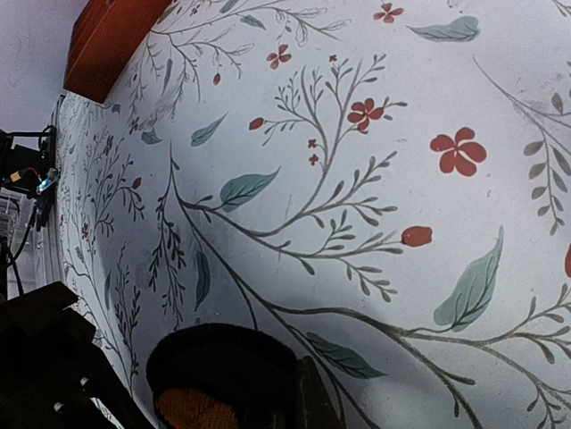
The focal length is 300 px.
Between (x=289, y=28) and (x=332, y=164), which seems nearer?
(x=332, y=164)

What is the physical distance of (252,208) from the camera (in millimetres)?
122

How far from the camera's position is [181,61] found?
0.186m

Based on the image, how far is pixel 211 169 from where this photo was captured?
141 millimetres

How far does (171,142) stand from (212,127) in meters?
0.036

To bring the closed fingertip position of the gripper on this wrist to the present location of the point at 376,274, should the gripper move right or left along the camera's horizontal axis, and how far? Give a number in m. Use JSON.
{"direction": "right", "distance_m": 0.026}

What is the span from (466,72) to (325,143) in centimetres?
5.8

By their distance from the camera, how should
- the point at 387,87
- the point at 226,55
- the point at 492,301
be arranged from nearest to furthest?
1. the point at 492,301
2. the point at 387,87
3. the point at 226,55

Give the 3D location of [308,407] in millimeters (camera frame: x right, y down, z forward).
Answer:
(5, 48, 64)

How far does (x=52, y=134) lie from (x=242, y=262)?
0.474m

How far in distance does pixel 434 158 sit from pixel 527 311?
5.4 centimetres

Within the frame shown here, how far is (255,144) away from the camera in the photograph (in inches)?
5.05

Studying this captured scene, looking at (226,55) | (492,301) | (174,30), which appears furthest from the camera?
(174,30)

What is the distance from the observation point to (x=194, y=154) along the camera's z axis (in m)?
0.152

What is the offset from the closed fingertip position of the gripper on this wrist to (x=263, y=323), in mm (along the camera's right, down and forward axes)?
(-10, -11, 15)

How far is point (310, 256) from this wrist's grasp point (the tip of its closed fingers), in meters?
0.039

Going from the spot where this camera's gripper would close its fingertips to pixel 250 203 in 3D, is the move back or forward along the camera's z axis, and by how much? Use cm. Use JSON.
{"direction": "forward", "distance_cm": 3.0}

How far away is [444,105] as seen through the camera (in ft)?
0.284

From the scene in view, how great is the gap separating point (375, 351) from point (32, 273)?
48.4 centimetres

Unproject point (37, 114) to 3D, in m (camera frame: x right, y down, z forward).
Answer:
(-0.527, -0.205, 0.468)

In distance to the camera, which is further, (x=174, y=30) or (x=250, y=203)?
(x=174, y=30)

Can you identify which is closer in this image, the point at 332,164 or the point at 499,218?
the point at 499,218

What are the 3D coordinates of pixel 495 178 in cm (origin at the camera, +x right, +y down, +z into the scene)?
(6.1, -1.0, 7.5)

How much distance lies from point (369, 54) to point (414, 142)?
43 mm

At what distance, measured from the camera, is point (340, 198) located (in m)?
0.102

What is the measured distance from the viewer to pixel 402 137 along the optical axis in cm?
9.3

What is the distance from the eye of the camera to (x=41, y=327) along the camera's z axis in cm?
9.2
